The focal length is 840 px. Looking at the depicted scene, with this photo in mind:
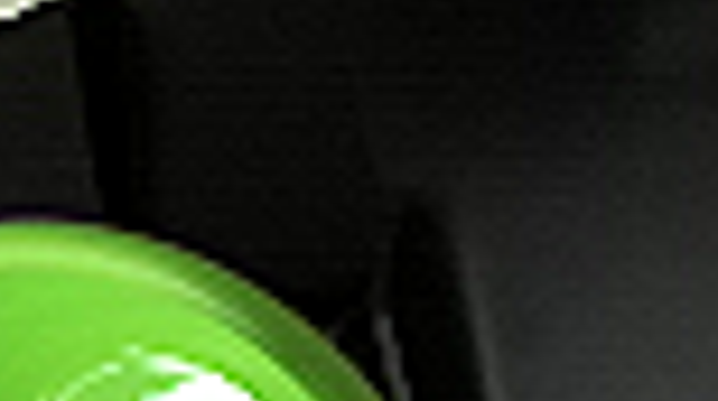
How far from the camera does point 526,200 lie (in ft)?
1.361

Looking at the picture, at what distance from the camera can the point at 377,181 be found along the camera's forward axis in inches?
17.27

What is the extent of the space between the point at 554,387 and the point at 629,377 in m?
0.034

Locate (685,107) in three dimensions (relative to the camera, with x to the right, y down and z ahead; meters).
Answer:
(0.146, -0.041, 0.394)

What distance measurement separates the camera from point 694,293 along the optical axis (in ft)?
1.280

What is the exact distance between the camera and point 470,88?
42.5 cm

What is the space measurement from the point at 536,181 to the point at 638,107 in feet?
0.186

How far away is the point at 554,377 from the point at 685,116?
0.134 metres

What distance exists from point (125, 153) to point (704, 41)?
35.8 cm

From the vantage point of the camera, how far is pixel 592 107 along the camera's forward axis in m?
0.407

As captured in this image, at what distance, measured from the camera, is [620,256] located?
1.316 feet

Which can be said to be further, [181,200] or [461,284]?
[181,200]

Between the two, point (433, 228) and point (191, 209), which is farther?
point (191, 209)

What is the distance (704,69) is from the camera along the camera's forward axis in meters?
0.390

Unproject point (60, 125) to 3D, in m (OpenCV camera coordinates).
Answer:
(-0.200, -0.050, 0.557)

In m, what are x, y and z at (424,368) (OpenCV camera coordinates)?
(0.032, 0.083, 0.413)

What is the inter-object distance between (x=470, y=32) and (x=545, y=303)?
0.138m

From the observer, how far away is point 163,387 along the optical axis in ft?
0.539

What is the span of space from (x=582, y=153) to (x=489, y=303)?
84 millimetres

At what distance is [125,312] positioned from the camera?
0.505ft

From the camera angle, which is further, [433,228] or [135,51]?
[135,51]
